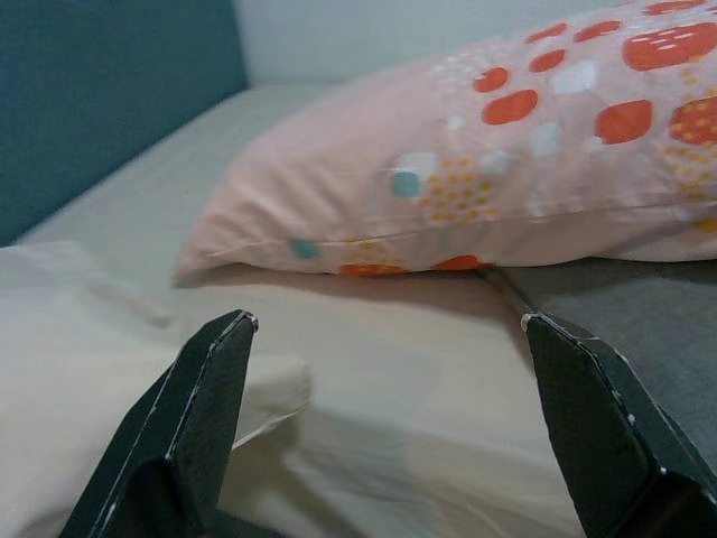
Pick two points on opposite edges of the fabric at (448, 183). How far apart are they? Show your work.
Real size ≈ 16.8 cm
Edges: (443, 57), (453, 268)
Size in the image = √((453 - 443)² + (268 - 57)²) = 211 px
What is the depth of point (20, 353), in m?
0.221
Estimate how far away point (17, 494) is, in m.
0.191
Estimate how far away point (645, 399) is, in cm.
7.5
